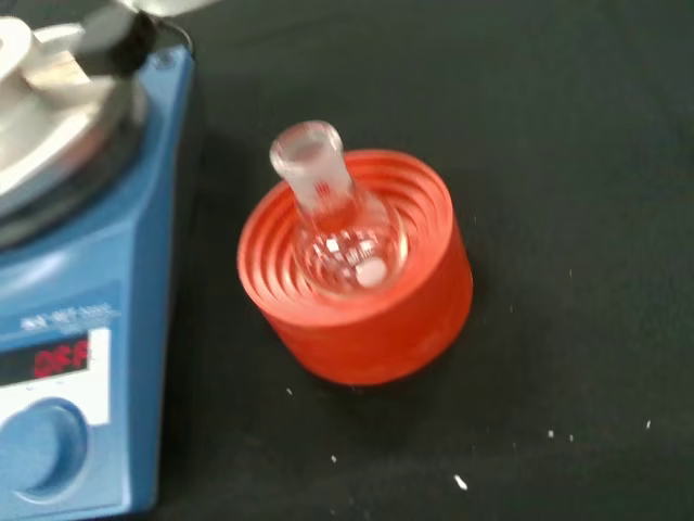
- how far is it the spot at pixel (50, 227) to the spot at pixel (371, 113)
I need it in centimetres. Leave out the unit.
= 18.8
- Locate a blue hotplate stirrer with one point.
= (65, 325)
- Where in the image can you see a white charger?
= White charger not visible
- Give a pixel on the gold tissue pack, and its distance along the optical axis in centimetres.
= No gold tissue pack visible
